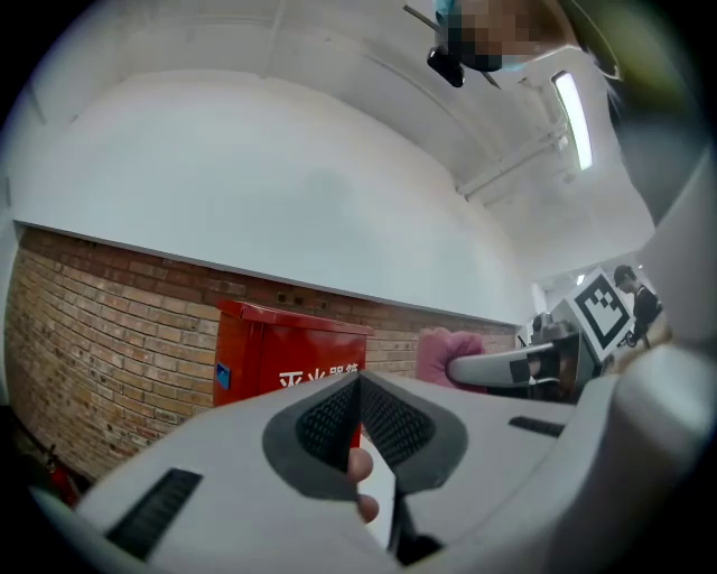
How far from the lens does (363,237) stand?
808 millimetres

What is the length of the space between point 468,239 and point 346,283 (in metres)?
1.379

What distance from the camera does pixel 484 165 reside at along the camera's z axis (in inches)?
58.20

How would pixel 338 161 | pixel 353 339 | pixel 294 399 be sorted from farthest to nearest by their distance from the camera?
pixel 338 161 > pixel 353 339 > pixel 294 399

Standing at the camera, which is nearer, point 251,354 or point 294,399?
point 294,399

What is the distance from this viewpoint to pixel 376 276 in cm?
79.8

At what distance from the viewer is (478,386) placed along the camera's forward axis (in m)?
0.122

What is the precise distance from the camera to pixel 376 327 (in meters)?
0.899

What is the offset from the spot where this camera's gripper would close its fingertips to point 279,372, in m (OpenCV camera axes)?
(-0.133, 0.084, 0.133)

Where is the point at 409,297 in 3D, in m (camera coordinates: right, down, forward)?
(0.279, 0.051, 0.874)

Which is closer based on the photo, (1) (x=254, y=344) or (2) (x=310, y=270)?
(1) (x=254, y=344)

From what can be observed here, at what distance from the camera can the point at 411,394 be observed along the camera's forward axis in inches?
2.97

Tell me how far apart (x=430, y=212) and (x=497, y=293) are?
1.239 meters

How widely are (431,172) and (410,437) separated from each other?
6.345ft

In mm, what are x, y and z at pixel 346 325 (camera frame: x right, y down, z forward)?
(-24, 87, 384)

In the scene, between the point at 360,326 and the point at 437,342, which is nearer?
the point at 437,342

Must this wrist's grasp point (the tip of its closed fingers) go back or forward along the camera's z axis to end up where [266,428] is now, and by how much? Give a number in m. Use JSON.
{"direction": "back", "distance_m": 0.061}

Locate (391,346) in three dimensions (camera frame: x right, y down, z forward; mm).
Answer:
(196, 335, 919)

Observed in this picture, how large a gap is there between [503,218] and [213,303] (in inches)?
140.75

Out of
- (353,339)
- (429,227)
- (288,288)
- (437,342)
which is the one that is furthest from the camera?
(429,227)

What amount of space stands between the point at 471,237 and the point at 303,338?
178.5cm

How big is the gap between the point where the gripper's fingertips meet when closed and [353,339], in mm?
313

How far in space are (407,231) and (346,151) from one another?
2.103ft

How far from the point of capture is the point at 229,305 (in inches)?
9.55

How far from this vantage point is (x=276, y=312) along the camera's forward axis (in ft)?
0.799

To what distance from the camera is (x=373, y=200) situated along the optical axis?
900mm

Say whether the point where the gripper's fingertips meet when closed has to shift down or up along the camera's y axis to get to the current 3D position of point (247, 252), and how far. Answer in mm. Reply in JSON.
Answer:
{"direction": "up", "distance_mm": 182}
